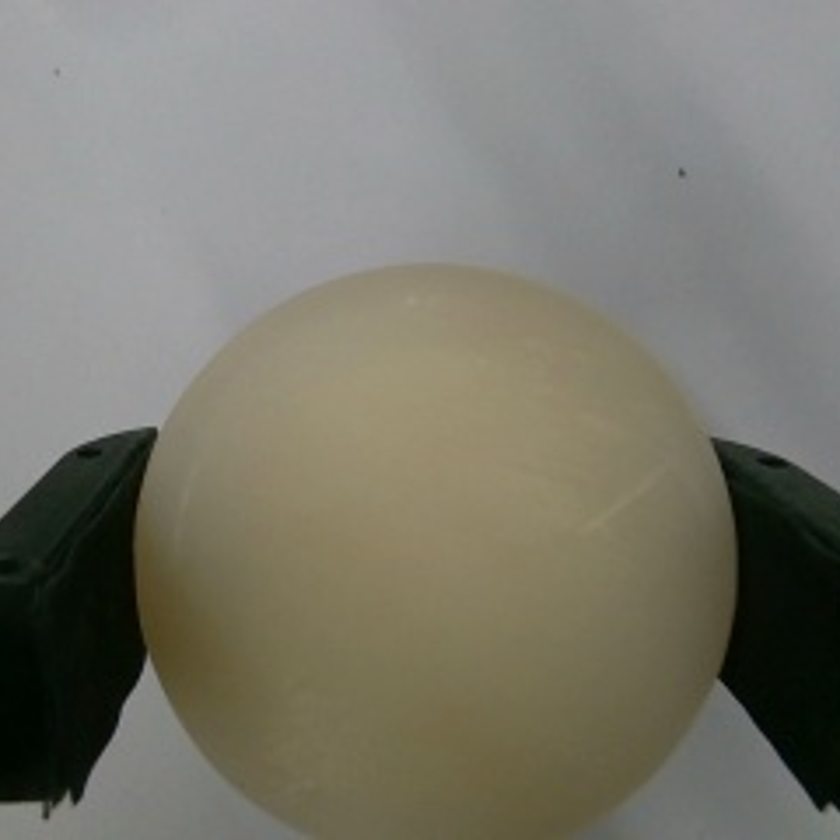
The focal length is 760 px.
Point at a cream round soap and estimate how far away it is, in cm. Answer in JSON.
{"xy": [439, 530], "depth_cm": 7.3}
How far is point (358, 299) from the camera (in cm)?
8.1
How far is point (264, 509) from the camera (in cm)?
7.5
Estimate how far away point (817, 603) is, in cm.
7.2
